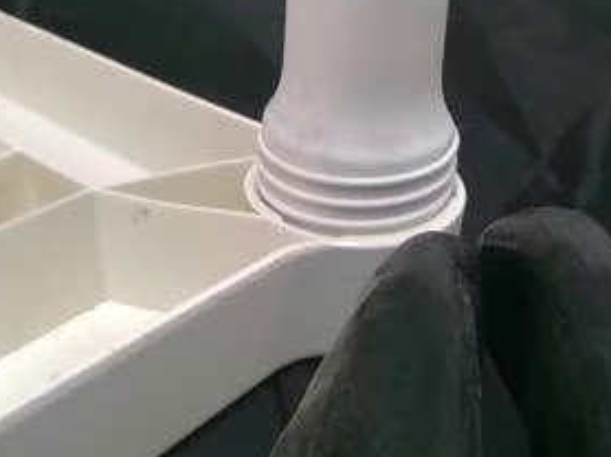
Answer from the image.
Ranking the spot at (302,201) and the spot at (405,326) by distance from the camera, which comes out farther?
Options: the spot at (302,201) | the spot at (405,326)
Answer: the spot at (302,201)
